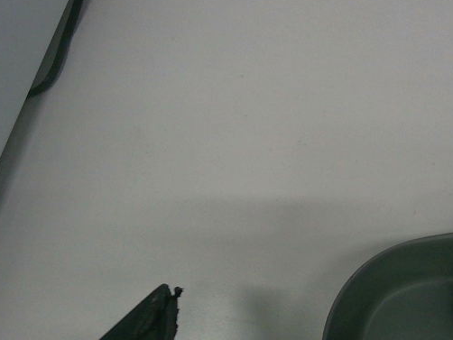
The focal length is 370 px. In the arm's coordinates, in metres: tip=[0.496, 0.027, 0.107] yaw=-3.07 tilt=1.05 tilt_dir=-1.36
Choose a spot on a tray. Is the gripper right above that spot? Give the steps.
Tray: pixel (411, 320)
Going straight down, the gripper lands at: (324, 308)
Error right in the image ≈ 0.025 m
Error up in the image ≈ -0.006 m
Image right, in the arm's axes = (cos(yaw), sin(yaw)) = (cos(-3.07), sin(-3.07)) = (-0.997, -0.072)
Image up, in the arm's axes = (-sin(yaw), cos(yaw)) = (0.072, -0.997)
Move = error right * image right + error up * image up = 0.025 * (-0.997, -0.072) + (-0.006) * (0.072, -0.997) = (-0.025, 0.004) m
New position = tip + move = (0.496, 0.027) + (-0.025, 0.004) = (0.471, 0.031) m
Length of the move = sqrt((-0.025)^2 + 0.004^2) = 0.025 m
Lined up (within 0.02 m)? 0.025 >= 0.02, so no
